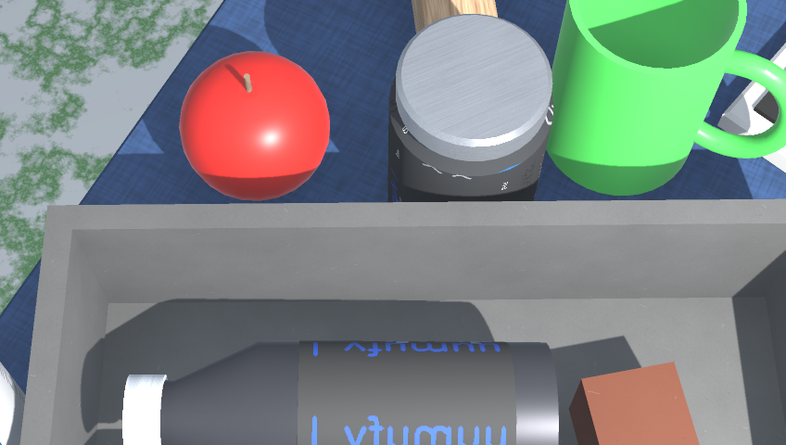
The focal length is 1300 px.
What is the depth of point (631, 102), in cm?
51.0
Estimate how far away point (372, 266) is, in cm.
52.0
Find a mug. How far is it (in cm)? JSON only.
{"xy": [649, 108], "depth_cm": 51.2}
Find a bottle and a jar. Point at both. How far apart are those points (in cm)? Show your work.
Bottle: pixel (352, 396), depth ≈ 45.6 cm
Jar: pixel (469, 113), depth ≈ 47.6 cm
Gap across the image ≈ 10.9 cm
Depth gap = 47.6 - 45.6 = 2.0 cm
Distance = √(gap across the image² + depth gap²) = √(10.9² + 2.0²) = 11.1 cm
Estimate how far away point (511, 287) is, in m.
0.542
